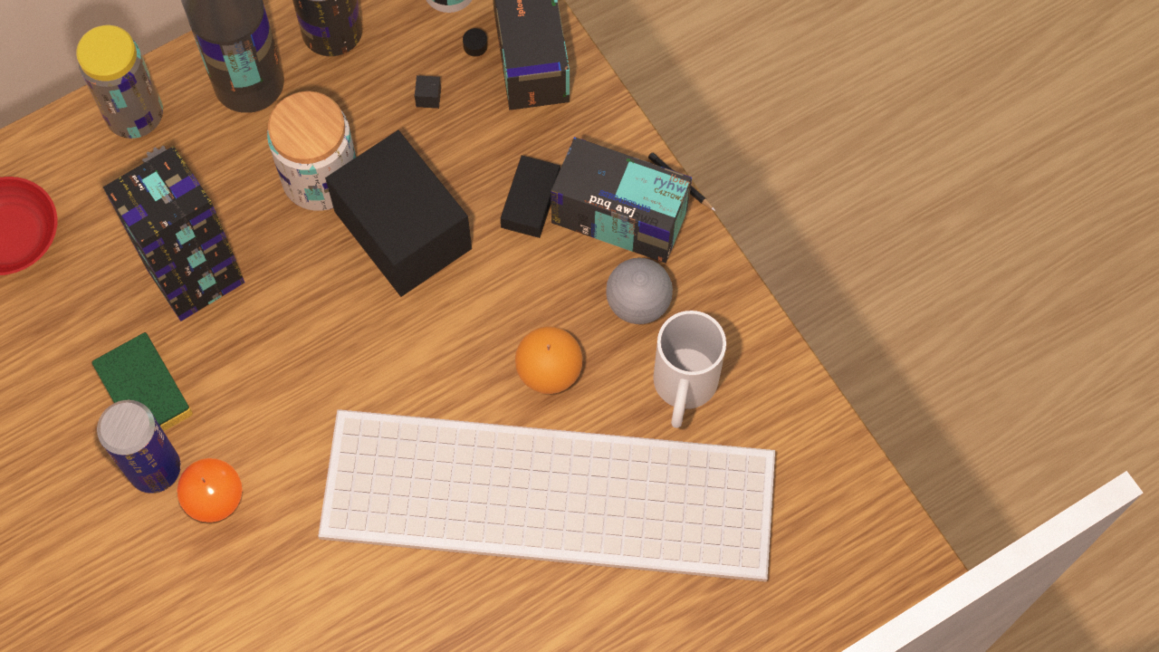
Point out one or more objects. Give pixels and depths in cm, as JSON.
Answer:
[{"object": "box", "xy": [399, 213], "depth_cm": 188.0}, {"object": "jar", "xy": [119, 81], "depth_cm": 189.1}]

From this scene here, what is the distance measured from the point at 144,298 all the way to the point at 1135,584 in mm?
1334

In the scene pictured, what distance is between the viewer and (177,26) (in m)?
2.538

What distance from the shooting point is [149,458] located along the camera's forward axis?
1.772 metres

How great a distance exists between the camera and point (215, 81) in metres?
1.967

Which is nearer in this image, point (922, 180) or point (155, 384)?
point (155, 384)

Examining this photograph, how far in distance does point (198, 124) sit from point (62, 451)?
37.7 centimetres

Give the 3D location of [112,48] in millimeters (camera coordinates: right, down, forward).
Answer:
(-463, -275, 1883)

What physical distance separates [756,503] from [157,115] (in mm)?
742

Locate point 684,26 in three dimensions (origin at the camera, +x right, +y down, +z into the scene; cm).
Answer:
(15.4, -43.6, 277.1)

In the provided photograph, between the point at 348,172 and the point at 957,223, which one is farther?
the point at 957,223

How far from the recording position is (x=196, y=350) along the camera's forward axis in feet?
6.285

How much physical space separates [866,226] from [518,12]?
84.4 cm

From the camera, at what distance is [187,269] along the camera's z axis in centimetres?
184.2

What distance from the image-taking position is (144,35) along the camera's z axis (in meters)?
2.514

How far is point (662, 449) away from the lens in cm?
186.2

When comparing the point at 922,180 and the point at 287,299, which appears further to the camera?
the point at 922,180

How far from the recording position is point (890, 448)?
2538 millimetres
